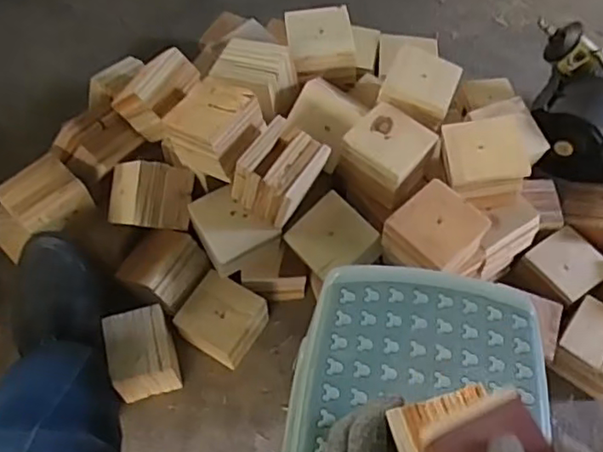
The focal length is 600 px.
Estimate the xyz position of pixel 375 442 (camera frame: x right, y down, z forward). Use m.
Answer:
(0.054, 0.157, 0.433)

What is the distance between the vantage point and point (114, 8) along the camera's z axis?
1.380m

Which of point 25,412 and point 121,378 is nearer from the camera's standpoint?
point 25,412

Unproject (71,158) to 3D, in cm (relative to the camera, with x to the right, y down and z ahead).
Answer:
(-33.8, -10.0, 88.0)

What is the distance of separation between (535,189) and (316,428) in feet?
1.921

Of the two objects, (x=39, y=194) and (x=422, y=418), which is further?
(x=39, y=194)

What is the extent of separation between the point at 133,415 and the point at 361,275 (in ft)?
1.391

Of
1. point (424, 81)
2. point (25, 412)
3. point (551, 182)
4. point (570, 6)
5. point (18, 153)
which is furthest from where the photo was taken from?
point (570, 6)

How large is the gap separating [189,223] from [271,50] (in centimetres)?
27.7

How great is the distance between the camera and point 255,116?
2.591ft

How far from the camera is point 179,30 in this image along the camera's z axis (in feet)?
4.339

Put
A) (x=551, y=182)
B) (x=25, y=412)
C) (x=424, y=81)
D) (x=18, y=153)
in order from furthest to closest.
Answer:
(x=18, y=153)
(x=551, y=182)
(x=424, y=81)
(x=25, y=412)

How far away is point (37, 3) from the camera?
54.94 inches

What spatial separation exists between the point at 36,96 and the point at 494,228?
3.105ft

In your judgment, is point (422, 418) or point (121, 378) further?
point (121, 378)

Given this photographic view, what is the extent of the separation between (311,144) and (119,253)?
35.5cm

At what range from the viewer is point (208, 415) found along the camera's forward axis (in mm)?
843

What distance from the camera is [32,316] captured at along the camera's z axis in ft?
2.593

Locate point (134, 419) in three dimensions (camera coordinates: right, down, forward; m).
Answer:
(-0.232, 0.269, 0.831)

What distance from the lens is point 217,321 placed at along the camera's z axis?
83.3 cm

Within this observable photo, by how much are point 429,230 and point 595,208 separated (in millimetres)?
345

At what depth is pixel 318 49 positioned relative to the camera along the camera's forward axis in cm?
89.0

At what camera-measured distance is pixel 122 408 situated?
84.6 cm
